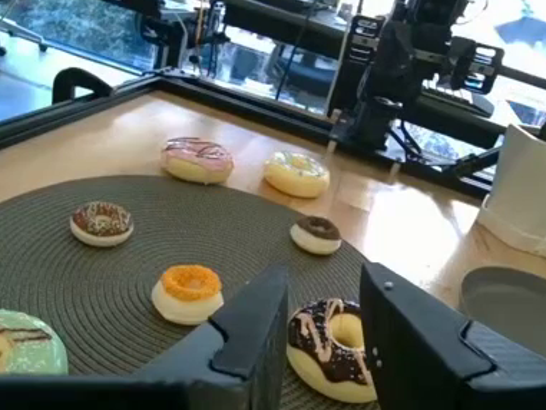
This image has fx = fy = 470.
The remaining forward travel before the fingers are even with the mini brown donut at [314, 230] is 33.5 cm.
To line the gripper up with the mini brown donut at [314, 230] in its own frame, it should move 1.9 cm right and 12.8 cm down.
